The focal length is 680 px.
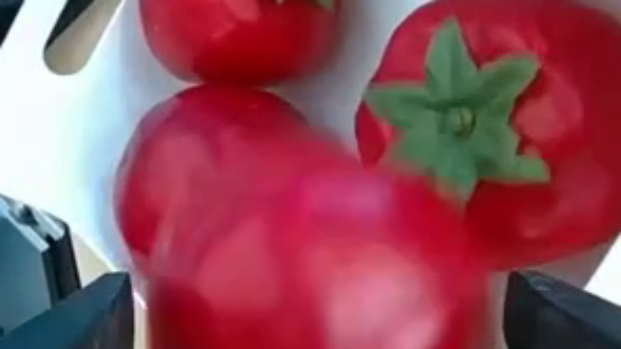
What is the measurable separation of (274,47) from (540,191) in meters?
0.097

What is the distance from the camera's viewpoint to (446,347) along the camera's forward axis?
0.101 m

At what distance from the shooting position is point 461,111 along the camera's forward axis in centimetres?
13.8

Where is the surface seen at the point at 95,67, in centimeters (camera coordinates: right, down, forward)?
(-7.6, -3.8, 23.5)

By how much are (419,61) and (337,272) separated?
6.3 centimetres

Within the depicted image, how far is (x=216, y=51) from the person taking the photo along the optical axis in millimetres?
200

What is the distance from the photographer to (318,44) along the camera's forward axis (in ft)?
0.693

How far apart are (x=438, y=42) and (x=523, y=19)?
0.017 meters

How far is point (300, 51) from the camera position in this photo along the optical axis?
206 mm

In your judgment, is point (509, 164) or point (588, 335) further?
point (509, 164)

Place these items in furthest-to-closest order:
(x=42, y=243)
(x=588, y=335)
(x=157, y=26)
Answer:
(x=42, y=243) → (x=157, y=26) → (x=588, y=335)

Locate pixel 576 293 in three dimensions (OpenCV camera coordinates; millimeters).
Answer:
(37, 17, 98)

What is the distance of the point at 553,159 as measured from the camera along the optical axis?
0.429 ft

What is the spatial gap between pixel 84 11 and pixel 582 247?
286 millimetres

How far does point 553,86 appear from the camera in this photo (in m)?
0.131

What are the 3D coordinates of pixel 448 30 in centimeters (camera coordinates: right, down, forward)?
(2.8, -3.0, 14.1)

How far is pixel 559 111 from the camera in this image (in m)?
0.131

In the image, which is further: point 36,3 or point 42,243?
point 42,243

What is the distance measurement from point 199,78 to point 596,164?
12.3 cm

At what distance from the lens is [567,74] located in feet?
0.431

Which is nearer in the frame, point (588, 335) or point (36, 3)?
point (588, 335)

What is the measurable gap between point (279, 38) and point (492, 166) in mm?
88

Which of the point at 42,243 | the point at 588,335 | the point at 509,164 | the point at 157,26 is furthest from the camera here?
the point at 42,243
